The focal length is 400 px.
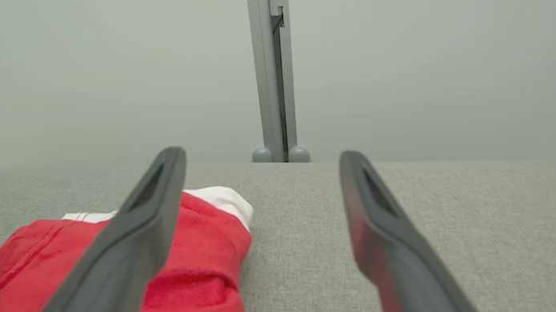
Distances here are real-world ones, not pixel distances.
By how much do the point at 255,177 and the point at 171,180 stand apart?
0.33 metres

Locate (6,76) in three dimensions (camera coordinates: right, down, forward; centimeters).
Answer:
(-53.9, -15.8, 74.8)

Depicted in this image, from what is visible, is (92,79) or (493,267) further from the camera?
(92,79)

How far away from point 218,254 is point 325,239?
4.19 inches

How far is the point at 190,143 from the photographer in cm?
75.6

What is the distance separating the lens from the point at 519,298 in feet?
0.82

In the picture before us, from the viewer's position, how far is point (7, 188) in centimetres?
44.1

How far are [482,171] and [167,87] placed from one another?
0.53 m

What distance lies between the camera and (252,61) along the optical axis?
2.191 ft

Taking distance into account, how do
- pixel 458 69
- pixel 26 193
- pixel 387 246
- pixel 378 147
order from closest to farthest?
pixel 387 246
pixel 26 193
pixel 458 69
pixel 378 147

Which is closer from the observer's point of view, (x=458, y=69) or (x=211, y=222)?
(x=211, y=222)

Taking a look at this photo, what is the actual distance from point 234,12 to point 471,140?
45.5 cm

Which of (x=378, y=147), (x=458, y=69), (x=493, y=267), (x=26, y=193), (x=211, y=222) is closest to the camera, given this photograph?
(x=211, y=222)

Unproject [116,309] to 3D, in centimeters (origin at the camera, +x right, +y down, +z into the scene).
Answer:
(-2.7, 2.6, 6.5)

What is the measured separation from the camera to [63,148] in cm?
80.7

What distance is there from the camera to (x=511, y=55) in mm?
603

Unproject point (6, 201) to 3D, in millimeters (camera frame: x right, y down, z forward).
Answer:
(-289, 49, 407)

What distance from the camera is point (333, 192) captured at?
0.38m

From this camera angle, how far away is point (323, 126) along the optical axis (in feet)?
2.31

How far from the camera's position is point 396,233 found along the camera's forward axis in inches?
3.16

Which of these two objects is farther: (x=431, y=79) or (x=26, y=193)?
(x=431, y=79)

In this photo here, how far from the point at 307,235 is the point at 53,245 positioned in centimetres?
18.0

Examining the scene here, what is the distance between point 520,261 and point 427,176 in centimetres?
13.2
